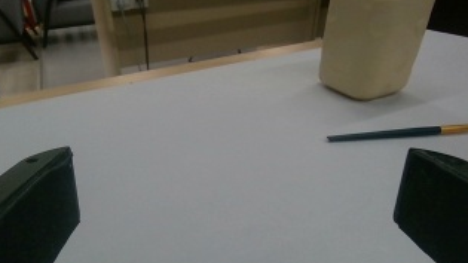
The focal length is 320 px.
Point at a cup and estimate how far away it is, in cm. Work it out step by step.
Pixel: (378, 15)
Edge pixels: (324, 31), (417, 48)
Apparent size = √((417 - 324)² + (48 - 31)²) = 95 px
Physical size ≈ 10.0 cm
Distance = focal length × physical size / apparent size = 320 × 10.0 / 95 = 33.7 cm
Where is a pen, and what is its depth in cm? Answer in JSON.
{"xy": [462, 128], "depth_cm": 30.1}
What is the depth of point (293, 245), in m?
0.203
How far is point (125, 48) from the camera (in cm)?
157.3
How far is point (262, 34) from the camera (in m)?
1.790
